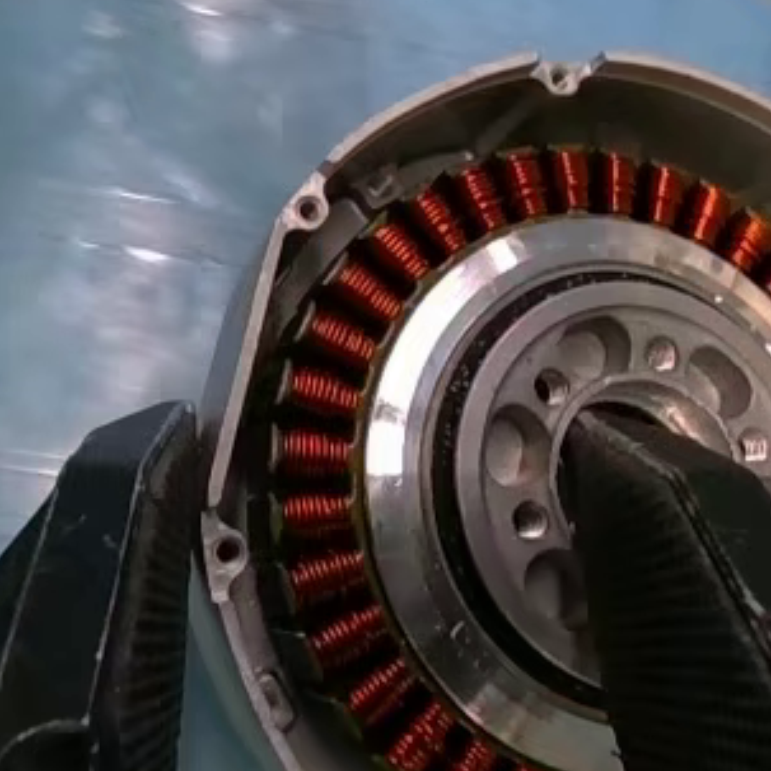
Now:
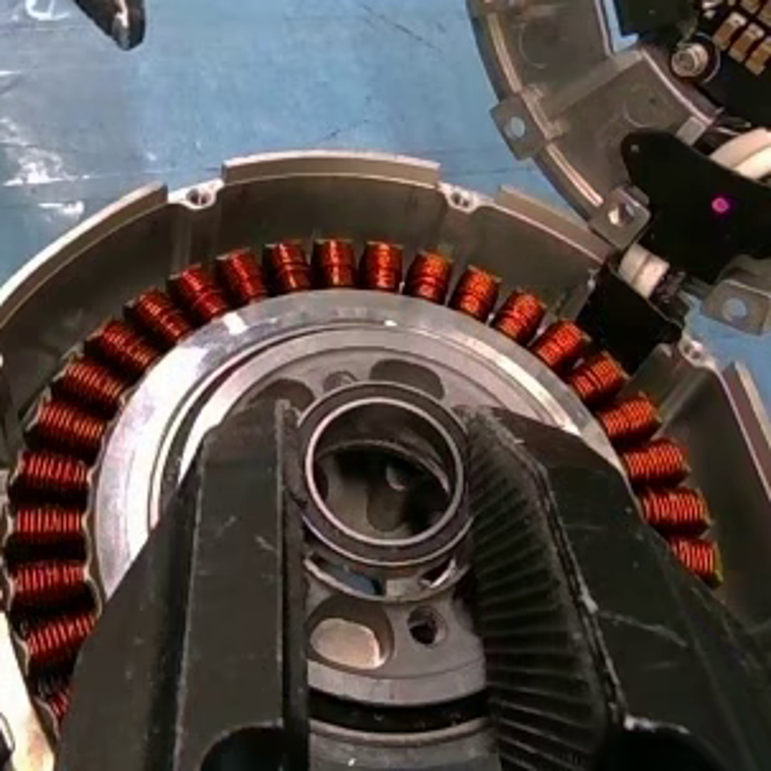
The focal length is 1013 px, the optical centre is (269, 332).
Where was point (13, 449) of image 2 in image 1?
moved
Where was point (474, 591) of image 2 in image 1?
on the gripper
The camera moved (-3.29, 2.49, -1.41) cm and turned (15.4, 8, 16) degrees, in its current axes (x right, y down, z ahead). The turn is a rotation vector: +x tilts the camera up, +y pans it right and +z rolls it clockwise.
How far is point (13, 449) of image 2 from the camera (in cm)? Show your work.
Match in image 1: it moved, so can't triangulate
Estimated depth ≈ 10.6 cm
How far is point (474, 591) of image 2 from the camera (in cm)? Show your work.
Match in image 1: it moves with the camera, so can't triangulate
Estimated depth ≈ 9.2 cm
